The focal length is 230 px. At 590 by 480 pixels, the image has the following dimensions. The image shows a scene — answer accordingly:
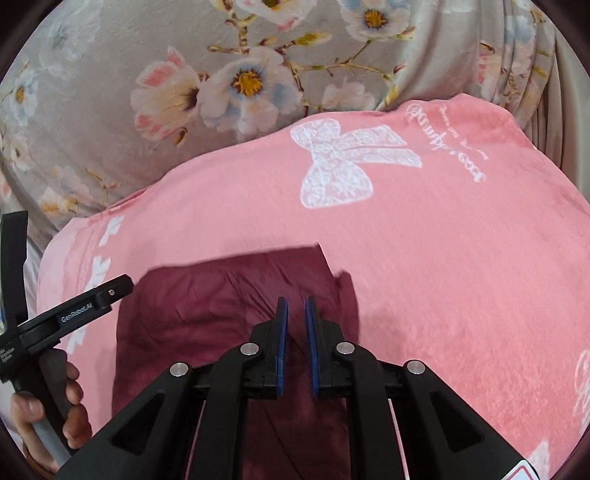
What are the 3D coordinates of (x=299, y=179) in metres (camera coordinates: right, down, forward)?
(0.004, -0.111, 0.356)

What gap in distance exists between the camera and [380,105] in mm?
433

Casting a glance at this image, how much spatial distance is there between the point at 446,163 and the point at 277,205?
0.285 meters

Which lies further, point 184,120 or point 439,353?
point 184,120

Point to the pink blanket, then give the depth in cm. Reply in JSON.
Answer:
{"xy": [443, 277], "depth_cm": 19.7}

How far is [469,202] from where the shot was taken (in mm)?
240

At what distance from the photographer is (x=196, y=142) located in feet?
1.507

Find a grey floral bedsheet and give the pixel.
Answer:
(111, 74)

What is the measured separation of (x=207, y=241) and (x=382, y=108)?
1.561 ft

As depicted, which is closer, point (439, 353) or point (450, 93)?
point (439, 353)

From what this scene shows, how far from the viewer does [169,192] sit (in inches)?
17.38

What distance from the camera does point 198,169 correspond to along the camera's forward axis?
1.490 ft

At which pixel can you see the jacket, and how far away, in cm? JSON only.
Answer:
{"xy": [207, 314], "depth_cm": 15.6}

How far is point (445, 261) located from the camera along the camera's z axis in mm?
206

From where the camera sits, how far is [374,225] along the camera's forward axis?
0.265 metres

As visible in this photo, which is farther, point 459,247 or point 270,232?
point 270,232

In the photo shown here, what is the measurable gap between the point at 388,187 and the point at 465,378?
25.4 cm

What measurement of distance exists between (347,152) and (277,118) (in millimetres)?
206

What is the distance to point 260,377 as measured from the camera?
2.56 inches

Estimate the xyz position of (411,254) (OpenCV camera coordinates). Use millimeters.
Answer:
(124, 7, 225)
